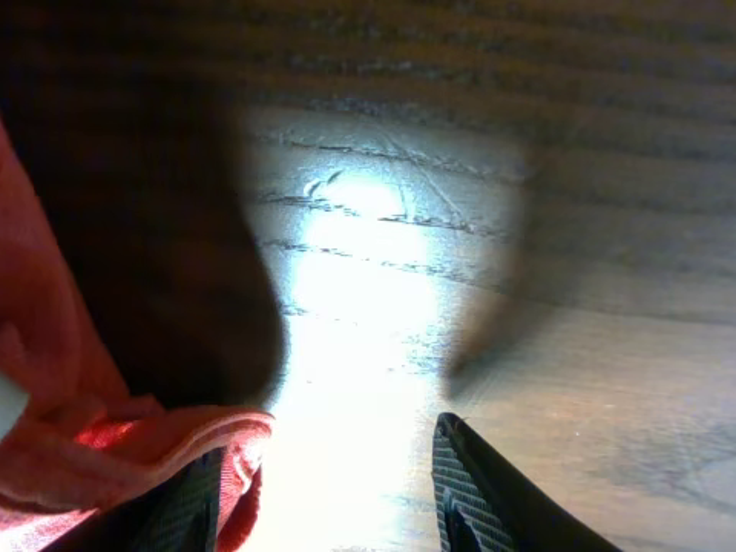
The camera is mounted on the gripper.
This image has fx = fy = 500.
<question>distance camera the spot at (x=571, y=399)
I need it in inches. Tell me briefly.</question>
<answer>3.9 in or so.</answer>
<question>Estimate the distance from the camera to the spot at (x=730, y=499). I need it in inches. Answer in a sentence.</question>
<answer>It's 4.7 in away.</answer>
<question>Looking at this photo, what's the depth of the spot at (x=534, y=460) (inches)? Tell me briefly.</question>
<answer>Somewhere near 4.5 in.</answer>
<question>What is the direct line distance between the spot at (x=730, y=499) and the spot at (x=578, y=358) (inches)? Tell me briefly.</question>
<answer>Best guess: 2.5 in.</answer>
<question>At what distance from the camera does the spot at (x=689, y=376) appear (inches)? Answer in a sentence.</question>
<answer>Its depth is about 3.6 in.</answer>
